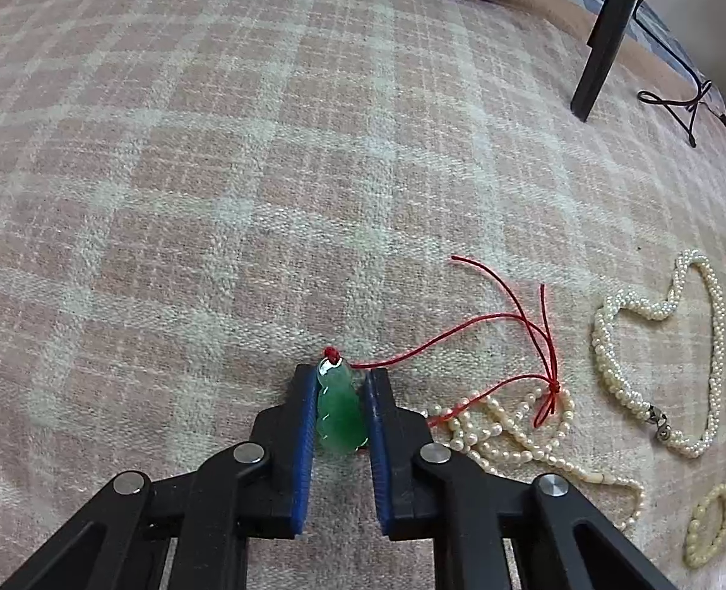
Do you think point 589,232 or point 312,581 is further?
point 589,232

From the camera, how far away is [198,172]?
0.128 metres

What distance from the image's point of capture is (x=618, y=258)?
0.542 feet

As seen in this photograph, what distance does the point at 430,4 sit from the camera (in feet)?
0.672

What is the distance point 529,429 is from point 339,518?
7.3 centimetres

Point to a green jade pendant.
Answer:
(339, 415)

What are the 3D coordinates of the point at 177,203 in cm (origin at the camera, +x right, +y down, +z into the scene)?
(-6.4, -3.2, 12.2)

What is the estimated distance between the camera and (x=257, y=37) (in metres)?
0.160

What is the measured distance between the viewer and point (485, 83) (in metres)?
0.185

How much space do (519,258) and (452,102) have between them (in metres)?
0.084

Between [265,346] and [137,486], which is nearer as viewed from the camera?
[137,486]

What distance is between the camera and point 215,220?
124mm

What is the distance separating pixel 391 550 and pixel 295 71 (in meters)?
0.194

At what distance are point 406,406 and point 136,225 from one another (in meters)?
0.109

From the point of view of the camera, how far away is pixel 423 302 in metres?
0.132

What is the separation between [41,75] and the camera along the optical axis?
125 mm

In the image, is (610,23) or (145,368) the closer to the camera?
(145,368)

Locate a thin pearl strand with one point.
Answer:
(512, 438)

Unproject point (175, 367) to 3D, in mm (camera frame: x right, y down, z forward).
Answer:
(-56, 22, 107)
